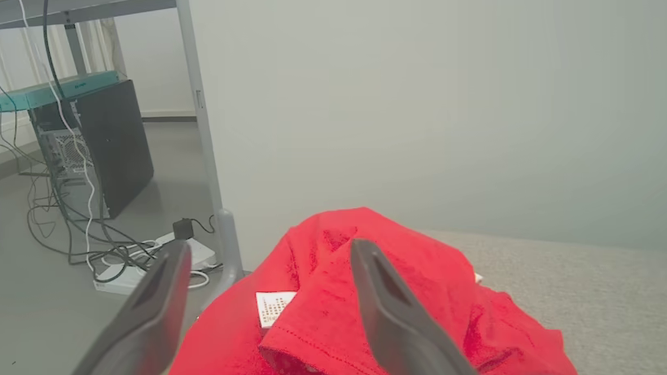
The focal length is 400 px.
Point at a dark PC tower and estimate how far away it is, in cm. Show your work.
Position in the image: (104, 119)
Endpoints: (80, 95), (115, 216)
Size in the image = √((115 - 80)² + (216 - 95)²) = 126 px
Real size ≈ 41.0 cm
Distance = focal length × real size / size in the image = 400 × 41.0 / 126 = 130.2 cm
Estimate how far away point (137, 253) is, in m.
1.136
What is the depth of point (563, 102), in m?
0.577
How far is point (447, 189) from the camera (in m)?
0.684
